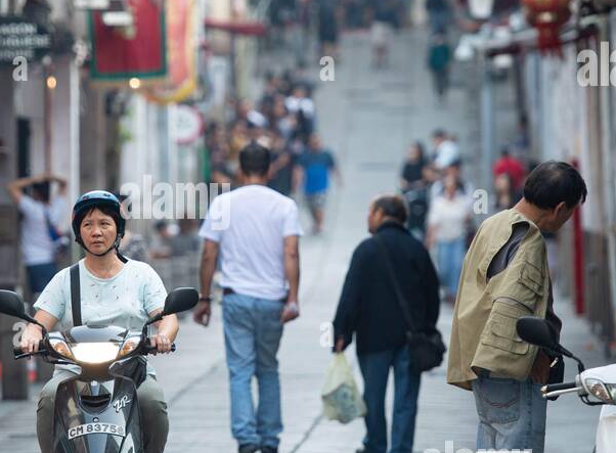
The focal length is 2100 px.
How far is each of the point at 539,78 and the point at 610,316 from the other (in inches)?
712

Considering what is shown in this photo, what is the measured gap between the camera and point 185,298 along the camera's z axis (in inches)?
352

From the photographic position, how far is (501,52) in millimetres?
30802

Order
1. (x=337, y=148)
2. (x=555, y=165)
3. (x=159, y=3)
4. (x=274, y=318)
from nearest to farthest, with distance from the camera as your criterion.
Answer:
(x=555, y=165), (x=274, y=318), (x=159, y=3), (x=337, y=148)

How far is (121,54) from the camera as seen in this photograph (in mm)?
27615

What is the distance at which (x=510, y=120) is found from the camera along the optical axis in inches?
1824

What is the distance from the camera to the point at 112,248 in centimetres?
955

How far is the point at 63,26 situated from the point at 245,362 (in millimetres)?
13321

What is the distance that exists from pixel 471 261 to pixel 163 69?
18.7 metres

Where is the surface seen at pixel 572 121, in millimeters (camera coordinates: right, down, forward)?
(3648, -1455, 29339)

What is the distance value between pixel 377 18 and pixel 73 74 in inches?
1181

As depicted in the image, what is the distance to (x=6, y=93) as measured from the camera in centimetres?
2613

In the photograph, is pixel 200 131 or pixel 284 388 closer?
pixel 284 388

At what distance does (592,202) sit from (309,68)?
30713mm

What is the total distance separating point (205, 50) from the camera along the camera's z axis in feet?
139

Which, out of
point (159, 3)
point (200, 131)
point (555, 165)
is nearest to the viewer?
point (555, 165)

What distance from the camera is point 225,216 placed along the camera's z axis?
45.1ft

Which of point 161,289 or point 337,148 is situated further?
point 337,148

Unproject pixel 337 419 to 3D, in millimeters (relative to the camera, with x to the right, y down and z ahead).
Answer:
(193, 1282, 13948)

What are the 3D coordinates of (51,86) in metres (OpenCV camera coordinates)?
(-3.32, -1.82, 27.12)

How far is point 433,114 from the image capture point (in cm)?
4765

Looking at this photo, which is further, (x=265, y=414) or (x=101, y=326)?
(x=265, y=414)

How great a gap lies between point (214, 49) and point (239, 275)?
103ft
